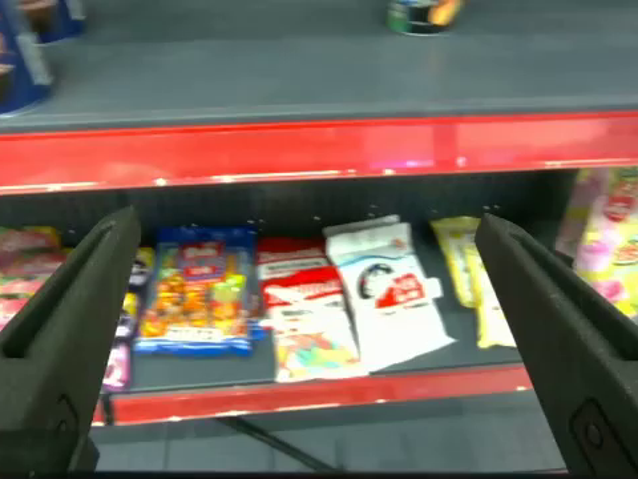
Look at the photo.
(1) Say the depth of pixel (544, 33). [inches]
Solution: It's about 16.9 inches away.
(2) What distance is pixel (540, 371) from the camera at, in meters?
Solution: It's 0.105 meters away.
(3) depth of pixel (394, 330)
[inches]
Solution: I'd say 25.4 inches.
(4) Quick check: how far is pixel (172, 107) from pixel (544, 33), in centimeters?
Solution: ~35.3 centimeters
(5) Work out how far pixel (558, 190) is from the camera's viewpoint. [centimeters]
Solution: Maybe 80.6 centimeters.
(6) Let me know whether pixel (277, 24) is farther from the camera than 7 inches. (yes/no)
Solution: yes
